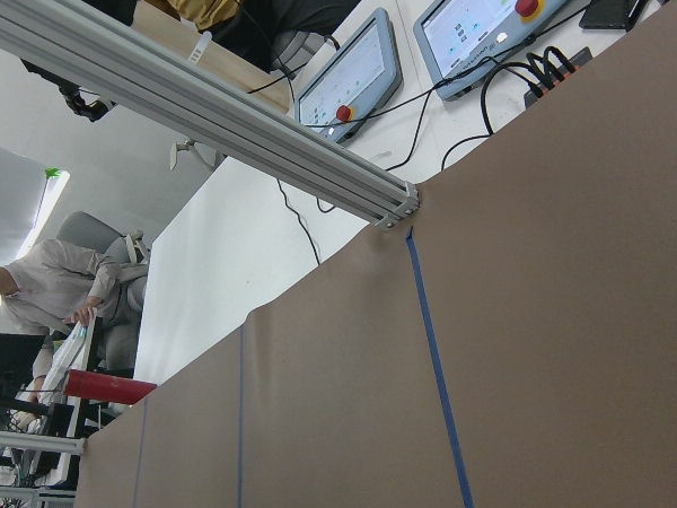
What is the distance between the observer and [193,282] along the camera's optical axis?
1.430 m

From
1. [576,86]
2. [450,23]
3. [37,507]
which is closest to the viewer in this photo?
[576,86]

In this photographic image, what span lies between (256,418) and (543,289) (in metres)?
0.489

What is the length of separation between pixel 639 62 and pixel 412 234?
0.290 m

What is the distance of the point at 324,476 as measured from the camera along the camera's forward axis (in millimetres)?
636

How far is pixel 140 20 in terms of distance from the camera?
1089 millimetres

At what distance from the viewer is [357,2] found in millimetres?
1284

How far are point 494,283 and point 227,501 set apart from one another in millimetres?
537

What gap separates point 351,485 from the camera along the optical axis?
59.6 cm

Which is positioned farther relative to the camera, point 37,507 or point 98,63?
point 37,507

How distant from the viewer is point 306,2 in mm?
1359

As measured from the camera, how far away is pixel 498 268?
53.1cm

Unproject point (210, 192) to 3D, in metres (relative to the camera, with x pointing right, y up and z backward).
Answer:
(-0.381, 0.183, -1.550)

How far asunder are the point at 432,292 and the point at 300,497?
31.2cm

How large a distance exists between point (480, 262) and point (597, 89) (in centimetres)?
20.1

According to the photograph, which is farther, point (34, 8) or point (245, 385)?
point (245, 385)

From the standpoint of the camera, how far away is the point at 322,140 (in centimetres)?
56.1

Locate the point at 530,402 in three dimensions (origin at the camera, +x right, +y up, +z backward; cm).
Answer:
(16.9, -13.1, -46.1)

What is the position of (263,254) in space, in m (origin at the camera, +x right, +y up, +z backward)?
(-0.168, -0.001, -1.164)

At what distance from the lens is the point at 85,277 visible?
98.40 inches

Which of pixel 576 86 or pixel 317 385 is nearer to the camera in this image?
pixel 576 86

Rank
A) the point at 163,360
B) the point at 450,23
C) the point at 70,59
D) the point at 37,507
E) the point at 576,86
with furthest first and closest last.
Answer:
the point at 37,507 → the point at 163,360 → the point at 450,23 → the point at 576,86 → the point at 70,59

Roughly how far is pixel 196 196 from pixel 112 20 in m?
1.211
